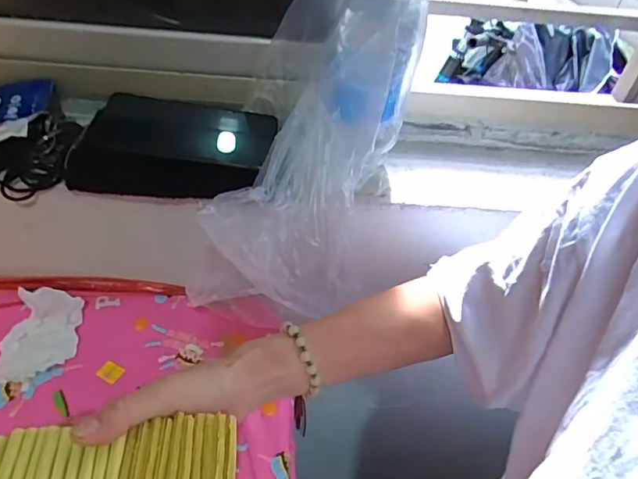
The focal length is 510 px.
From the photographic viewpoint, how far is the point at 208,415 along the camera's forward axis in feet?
1.048

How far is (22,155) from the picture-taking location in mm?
456

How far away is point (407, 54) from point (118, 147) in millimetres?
263

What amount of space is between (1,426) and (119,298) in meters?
0.150

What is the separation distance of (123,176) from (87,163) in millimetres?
34

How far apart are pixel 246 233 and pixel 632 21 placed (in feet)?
1.816

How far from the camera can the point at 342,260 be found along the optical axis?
51.3 centimetres

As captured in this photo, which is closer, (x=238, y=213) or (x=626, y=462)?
(x=626, y=462)

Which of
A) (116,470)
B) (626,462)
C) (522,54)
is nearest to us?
(626,462)

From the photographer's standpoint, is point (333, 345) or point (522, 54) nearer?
point (333, 345)

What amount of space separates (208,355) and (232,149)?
0.239 metres

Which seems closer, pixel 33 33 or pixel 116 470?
pixel 116 470

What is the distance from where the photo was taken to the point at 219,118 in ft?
1.748

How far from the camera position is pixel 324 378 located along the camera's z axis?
391 mm

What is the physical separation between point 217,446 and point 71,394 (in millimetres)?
224

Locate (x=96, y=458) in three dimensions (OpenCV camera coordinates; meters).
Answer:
(-0.127, 0.124, 0.291)

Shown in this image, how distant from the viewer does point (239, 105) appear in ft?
1.665

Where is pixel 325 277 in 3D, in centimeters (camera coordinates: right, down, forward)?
(0.6, 3.7, 51.4)

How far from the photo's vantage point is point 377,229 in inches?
19.72

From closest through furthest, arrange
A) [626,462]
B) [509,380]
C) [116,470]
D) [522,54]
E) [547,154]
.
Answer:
[626,462] → [116,470] → [509,380] → [547,154] → [522,54]

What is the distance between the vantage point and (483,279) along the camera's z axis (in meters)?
0.390

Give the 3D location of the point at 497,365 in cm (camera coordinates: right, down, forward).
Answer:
(13.6, 9.5, 39.5)

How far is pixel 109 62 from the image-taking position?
0.477m
